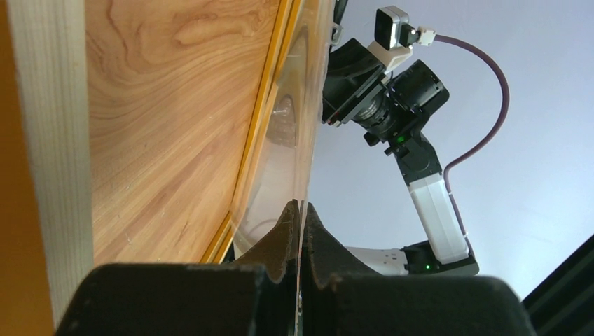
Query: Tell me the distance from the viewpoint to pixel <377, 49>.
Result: 0.392 metres
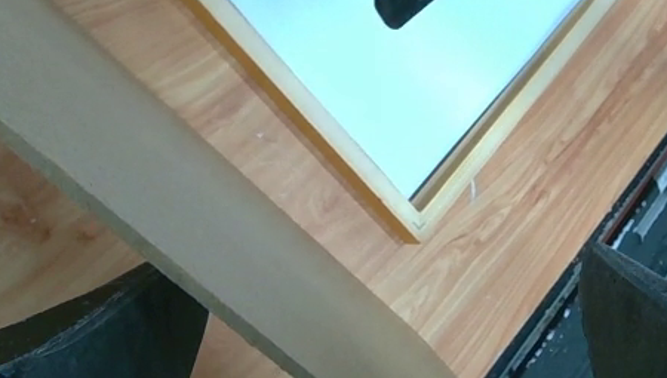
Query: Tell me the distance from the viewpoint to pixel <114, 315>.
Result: 0.101 metres
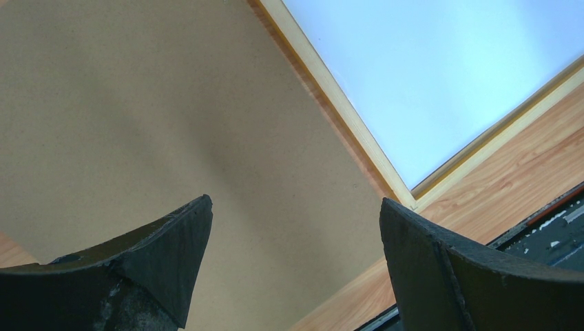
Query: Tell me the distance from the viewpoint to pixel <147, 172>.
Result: 0.287 metres
